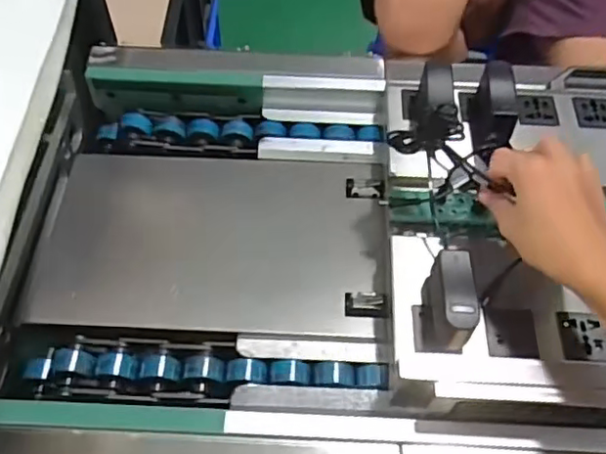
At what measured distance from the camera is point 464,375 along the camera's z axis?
0.470 meters

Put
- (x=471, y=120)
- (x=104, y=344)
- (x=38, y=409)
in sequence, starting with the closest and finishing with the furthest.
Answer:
1. (x=38, y=409)
2. (x=104, y=344)
3. (x=471, y=120)

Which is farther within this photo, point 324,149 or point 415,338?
point 324,149

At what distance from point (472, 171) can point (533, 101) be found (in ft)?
0.608

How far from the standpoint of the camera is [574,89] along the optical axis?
64.3 cm

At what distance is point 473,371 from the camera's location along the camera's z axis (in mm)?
476

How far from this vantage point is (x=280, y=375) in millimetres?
528

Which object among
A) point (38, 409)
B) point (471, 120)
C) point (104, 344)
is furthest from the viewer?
point (471, 120)

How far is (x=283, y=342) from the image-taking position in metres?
0.542

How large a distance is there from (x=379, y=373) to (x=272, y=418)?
0.102 m

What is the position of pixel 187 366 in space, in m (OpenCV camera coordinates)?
(-0.101, 0.121, 0.532)

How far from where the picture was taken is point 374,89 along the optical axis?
0.662 meters

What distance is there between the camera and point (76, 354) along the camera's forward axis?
1.738ft

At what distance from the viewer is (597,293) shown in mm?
404

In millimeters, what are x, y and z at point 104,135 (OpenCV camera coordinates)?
(-220, -101, 677)

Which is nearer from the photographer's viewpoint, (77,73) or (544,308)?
(544,308)

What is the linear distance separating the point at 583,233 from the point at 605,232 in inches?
1.15

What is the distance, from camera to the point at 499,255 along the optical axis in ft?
1.805

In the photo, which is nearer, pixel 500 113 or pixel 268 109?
pixel 500 113

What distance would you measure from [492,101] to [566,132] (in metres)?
0.100

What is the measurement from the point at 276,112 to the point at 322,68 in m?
0.074

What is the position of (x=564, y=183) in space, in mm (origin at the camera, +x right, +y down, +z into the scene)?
(193, -32, 453)

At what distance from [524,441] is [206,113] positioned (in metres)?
0.458
